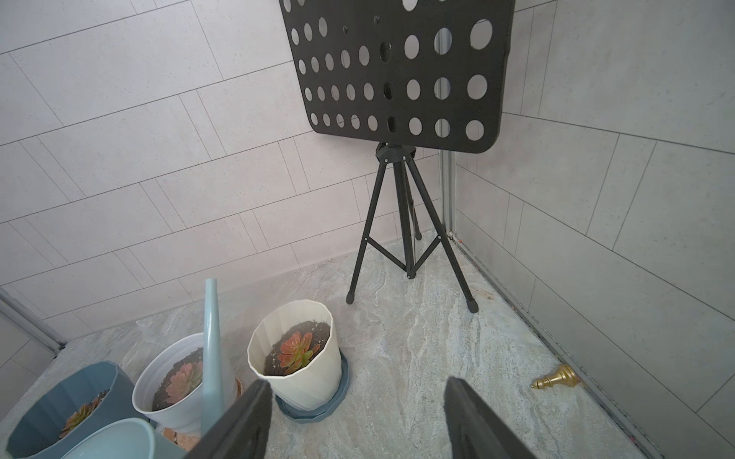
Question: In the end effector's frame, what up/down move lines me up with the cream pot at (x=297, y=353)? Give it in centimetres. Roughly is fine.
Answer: 26 cm down

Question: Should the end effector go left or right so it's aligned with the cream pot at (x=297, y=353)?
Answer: left

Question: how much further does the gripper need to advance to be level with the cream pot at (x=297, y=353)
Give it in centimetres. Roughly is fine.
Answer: 24 cm

